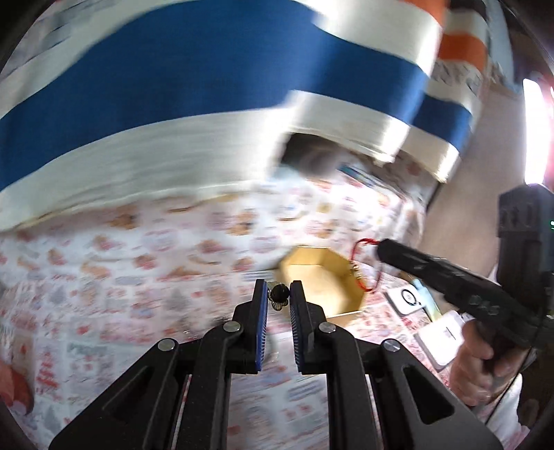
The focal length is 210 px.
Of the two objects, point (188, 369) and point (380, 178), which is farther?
point (380, 178)

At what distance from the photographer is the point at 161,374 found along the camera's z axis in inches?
2.02

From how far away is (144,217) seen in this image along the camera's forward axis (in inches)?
7.32

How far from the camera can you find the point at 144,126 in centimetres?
7.8

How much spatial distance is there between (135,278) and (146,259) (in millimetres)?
35

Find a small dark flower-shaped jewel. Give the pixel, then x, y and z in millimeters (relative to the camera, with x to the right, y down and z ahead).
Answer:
(279, 297), at (2, 39, 121)

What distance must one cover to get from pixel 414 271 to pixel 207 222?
202mm

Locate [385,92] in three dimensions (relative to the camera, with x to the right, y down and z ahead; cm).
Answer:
(10.0, -12.6, 14.4)

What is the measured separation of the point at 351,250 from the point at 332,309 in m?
0.133

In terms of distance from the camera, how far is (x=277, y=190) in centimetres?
22.9

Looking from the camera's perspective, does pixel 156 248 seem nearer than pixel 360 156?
Yes

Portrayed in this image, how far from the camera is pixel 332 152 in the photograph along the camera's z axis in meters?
0.243

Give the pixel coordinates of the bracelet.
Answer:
[360, 263]

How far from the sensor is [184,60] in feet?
0.207

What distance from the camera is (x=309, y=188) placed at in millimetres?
243

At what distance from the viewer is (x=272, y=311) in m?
0.257

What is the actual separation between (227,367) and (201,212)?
17.1cm

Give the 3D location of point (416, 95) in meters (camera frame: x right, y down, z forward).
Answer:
(0.138, -0.133, 0.142)

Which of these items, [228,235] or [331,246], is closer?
[228,235]

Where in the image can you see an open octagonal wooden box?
(320, 277)
